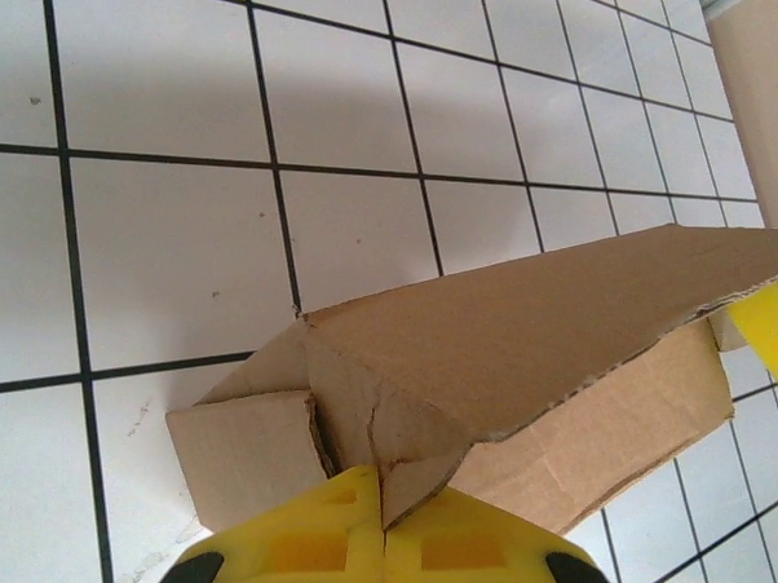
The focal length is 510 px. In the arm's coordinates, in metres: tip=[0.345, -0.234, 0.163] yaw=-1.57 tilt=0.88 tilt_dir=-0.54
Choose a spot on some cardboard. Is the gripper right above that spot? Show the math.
Cardboard: pixel (527, 361)
Spot straight below the gripper: (266, 481)
Offset right in the image ≈ 0.014 m
Offset up in the image ≈ 0.023 m
Image right, in the arm's axes = (cos(yaw), sin(yaw)) = (cos(-1.57), sin(-1.57)) = (0.001, -1.000)
Image up, in the arm's axes = (-sin(yaw), cos(yaw)) = (1.000, 0.001)
Move = offset right × image right + offset up × image up = 0.014 × (0.001, -1.000) + 0.023 × (1.000, 0.001) = (0.023, -0.014) m
New position = tip + move = (0.345, -0.234) + (0.023, -0.014) = (0.368, -0.248) m
Length of the move = √(0.023² + (-0.014)²) = 0.027 m
Lined up (within 0.02 m)? 0.027 ≥ 0.02, so no
